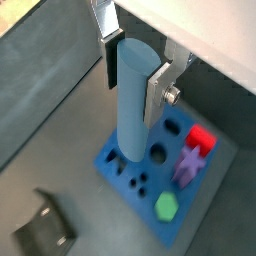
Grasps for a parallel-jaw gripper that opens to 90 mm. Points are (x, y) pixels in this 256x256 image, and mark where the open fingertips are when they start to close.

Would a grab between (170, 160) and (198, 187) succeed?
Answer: Yes

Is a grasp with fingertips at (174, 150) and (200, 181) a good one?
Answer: Yes

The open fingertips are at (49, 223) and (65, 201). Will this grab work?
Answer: Yes

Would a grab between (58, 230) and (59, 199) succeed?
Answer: No

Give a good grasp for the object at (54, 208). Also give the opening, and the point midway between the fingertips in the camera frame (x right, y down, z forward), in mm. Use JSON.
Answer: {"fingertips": [[51, 228], [66, 202]], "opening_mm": 55, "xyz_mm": [-166, 164, 389]}

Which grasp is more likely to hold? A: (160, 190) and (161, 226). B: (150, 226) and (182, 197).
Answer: A

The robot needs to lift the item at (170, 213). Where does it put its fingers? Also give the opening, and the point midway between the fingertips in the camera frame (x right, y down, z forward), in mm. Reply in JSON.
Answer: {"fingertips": [[156, 191], [172, 226]], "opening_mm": 60, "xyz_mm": [83, 128, 329]}

